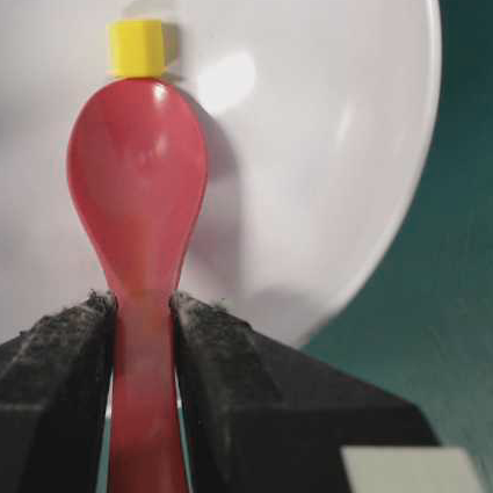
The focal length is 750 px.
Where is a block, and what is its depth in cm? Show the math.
Location: (136, 48)
Edges: (137, 20), (137, 77)
Apparent size = 77 - 20 = 57 px
Physical size ≈ 1.6 cm
Depth = focal length * physical size / apparent size = 750 * 1.6 / 57 = 21.1 cm
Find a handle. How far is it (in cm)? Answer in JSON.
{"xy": [140, 376], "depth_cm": 15.3}
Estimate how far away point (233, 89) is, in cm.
21.0
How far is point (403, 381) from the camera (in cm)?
22.7
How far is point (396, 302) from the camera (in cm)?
22.4
